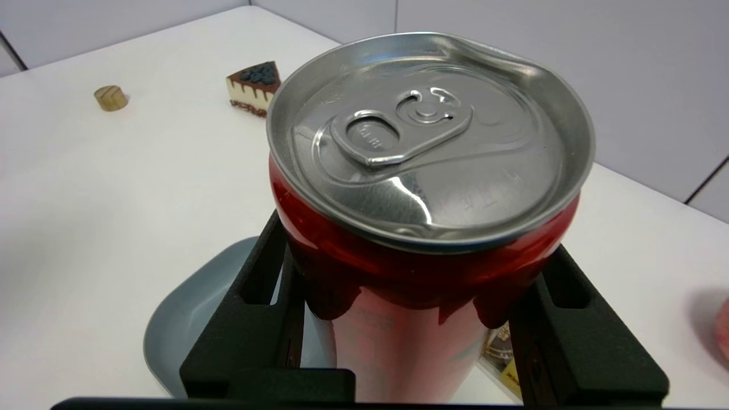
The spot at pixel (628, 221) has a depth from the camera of 37.0cm.
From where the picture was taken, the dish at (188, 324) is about 28.4cm away.
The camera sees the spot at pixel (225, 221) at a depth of 36.0cm.
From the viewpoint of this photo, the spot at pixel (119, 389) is 25.5cm away.
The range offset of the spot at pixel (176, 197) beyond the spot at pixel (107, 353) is 11.1cm.
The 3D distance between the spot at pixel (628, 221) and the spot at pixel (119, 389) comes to 46.5cm.
